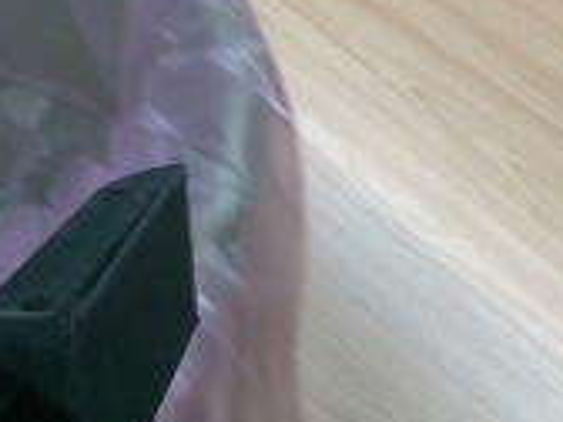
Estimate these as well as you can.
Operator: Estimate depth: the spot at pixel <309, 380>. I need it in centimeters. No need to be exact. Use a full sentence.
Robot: Looking through the camera, the spot at pixel <309, 380> is about 34 centimeters away.
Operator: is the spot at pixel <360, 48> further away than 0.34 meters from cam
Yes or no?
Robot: Yes
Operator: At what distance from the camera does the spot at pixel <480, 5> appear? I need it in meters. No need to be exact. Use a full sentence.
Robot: From where the picture was taken, the spot at pixel <480, 5> is about 0.47 meters away.
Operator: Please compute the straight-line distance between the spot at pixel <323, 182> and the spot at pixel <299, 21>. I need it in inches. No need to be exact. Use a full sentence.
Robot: The real-world distance between the spot at pixel <323, 182> and the spot at pixel <299, 21> is approximately 5 inches.
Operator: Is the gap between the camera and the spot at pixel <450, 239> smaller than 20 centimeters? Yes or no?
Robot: No
